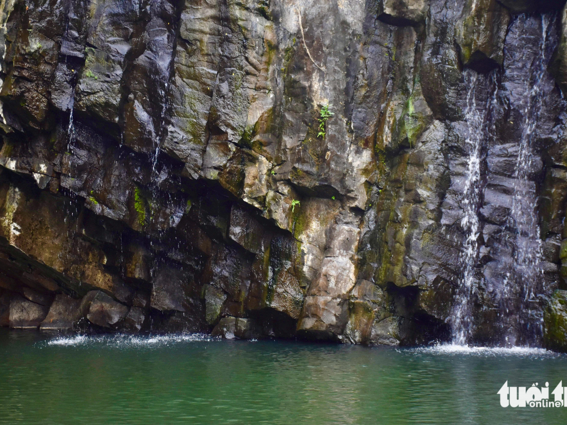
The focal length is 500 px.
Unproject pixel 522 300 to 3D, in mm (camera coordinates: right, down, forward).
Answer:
(6909, 2545, 14406)

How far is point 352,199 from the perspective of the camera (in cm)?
1619

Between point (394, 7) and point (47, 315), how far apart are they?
51.8ft

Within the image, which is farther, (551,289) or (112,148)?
(112,148)

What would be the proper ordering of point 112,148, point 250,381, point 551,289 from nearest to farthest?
point 250,381 → point 551,289 → point 112,148

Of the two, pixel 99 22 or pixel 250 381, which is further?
pixel 99 22

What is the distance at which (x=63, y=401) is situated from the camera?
7.82 m

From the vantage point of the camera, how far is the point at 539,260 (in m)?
14.2

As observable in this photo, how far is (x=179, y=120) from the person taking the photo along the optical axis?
15.5m

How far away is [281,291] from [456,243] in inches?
216

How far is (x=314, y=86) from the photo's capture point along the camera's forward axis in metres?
16.5

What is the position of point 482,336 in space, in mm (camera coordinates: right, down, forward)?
(5784, 3620, 14508)

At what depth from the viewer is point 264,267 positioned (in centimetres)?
1590

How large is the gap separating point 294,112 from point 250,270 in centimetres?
535

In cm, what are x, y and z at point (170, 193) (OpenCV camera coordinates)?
(-369, -63, 1642)

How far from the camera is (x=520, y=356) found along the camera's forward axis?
40.4 feet

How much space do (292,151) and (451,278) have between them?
6.24 meters

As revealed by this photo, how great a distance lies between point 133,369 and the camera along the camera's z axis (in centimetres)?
1035

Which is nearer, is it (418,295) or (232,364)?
(232,364)

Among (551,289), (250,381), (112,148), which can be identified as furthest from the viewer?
(112,148)

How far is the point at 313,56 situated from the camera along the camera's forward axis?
1663 cm

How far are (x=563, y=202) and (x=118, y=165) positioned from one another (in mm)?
13495

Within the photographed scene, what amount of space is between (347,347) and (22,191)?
11.3 m
